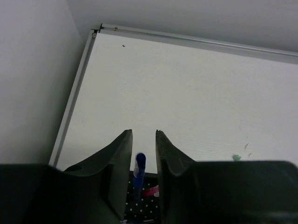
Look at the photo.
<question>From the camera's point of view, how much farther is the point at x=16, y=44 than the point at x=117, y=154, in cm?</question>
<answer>21.6</answer>
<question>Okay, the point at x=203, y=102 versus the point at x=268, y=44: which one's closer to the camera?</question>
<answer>point at x=203, y=102</answer>
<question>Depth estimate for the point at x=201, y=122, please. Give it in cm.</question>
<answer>36.7</answer>
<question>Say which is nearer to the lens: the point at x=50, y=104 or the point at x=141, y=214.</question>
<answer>point at x=141, y=214</answer>
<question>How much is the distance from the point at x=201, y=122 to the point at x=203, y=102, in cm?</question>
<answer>4.4</answer>
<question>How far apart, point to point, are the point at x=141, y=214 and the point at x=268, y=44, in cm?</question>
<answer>50.3</answer>
